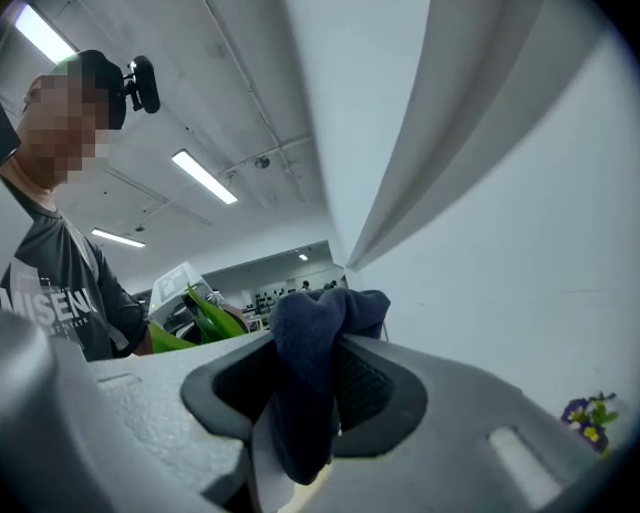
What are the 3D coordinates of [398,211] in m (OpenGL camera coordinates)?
(0.385, 0.220, -0.774)

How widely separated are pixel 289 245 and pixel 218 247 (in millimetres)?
1696

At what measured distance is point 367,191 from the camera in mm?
668

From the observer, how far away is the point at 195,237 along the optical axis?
3.495 meters

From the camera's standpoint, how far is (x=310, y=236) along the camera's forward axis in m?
3.208

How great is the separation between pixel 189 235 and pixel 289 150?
3.369 metres

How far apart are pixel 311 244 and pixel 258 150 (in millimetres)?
1857

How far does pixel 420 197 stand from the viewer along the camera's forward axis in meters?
0.566

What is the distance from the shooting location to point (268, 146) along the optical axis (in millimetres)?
2011

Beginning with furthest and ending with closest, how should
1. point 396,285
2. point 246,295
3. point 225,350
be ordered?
point 246,295
point 396,285
point 225,350

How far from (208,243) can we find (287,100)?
11.086 ft

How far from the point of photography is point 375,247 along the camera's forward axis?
53.08 inches

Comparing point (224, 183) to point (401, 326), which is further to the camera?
point (224, 183)

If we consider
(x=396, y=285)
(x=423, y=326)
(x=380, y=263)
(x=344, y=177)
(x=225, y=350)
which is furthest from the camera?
(x=380, y=263)

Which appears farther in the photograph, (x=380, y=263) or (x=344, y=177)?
(x=380, y=263)

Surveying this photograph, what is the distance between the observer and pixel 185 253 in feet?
11.371

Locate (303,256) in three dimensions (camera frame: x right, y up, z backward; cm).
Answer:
(-48.4, -0.1, -503.9)

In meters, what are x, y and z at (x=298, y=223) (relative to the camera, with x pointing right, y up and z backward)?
(-0.428, 0.664, -3.275)

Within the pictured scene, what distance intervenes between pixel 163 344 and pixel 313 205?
3410mm

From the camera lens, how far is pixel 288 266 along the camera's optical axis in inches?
192.64

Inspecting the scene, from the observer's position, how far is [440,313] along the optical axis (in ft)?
2.055

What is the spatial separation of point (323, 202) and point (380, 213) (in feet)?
8.822
